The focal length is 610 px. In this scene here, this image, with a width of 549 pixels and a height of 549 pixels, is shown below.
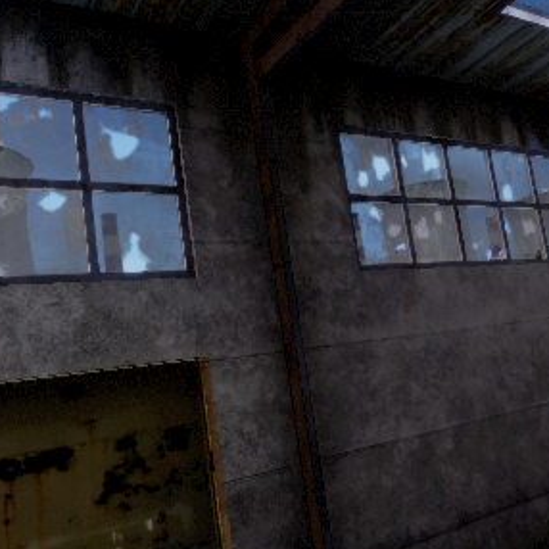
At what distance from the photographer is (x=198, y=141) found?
24.2ft

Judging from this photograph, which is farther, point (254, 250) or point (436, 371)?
point (436, 371)

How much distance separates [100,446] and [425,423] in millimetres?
4419

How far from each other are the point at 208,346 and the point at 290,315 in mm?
1061

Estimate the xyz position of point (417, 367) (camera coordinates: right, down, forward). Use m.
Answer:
(1.99, 1.31, 8.52)

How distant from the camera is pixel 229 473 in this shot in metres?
6.69

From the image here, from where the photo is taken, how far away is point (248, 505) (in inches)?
265

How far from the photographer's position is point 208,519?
667 cm

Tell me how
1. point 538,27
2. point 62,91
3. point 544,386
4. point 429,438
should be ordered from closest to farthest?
point 62,91 → point 429,438 → point 538,27 → point 544,386

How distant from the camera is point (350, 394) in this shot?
25.6 feet

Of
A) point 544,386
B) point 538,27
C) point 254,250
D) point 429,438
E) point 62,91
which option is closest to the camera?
point 62,91

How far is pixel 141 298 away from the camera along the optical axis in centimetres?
656

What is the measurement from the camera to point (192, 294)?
690cm

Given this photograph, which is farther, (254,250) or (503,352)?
(503,352)

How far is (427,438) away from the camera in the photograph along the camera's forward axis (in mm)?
8340

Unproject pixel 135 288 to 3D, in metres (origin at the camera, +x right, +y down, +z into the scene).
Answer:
(-1.49, 0.17, 6.55)

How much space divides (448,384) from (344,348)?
1914 millimetres

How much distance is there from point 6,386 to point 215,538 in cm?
278

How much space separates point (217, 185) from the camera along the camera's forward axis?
24.2ft

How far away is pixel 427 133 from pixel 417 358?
3.54 meters

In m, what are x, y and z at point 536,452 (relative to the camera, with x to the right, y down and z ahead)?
(4.07, 2.78, 9.50)

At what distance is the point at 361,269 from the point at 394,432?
2.22 m
